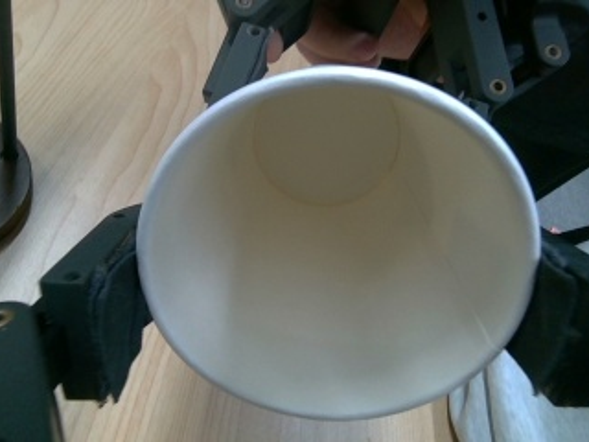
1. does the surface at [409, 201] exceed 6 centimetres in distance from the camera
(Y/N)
Y
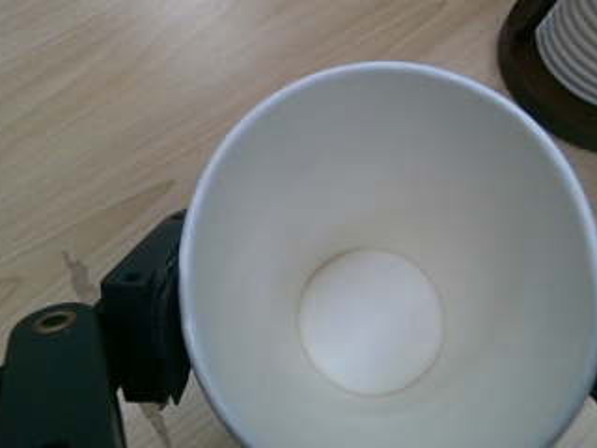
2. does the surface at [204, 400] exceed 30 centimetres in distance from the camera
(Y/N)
N
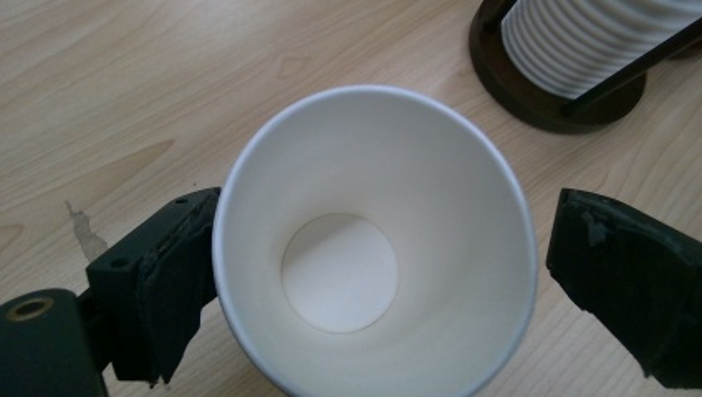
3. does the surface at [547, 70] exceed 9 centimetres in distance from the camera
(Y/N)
Y
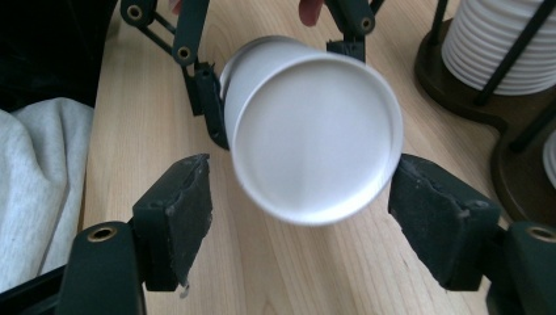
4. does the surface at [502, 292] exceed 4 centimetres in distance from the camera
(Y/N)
Y
